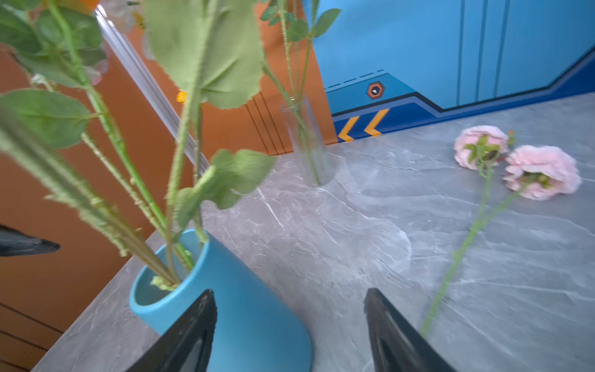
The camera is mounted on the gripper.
Question: The spot at (264,233) and the spot at (182,208): distance?
(A) 14 inches (B) 64 inches (C) 30 inches (D) 139 inches
Answer: (A)

Question: Need the farther of the spot at (462,234) and the spot at (182,208) from the camera.
(A) the spot at (182,208) (B) the spot at (462,234)
Answer: (B)

Question: From where this photo was taken, how far away is the spot at (342,158)?
(A) 23 inches (B) 16 inches
Answer: (A)

Question: Which is more close to camera, the spot at (68,236) or the spot at (264,233)?
(A) the spot at (68,236) (B) the spot at (264,233)
Answer: (B)

Question: how much behind the spot at (504,217) is the spot at (409,66)
(A) 13 inches (B) 6 inches (C) 4 inches (D) 8 inches
Answer: (D)

Question: Tell me the distance between the spot at (409,66) and the spot at (462,234).
(A) 16 inches (B) 8 inches (C) 63 inches (D) 32 inches
Answer: (A)

Question: Estimate the real-world distance between the spot at (504,217) and the spot at (68,236).
(A) 70 inches (B) 38 inches (C) 20 inches (D) 129 inches
Answer: (B)

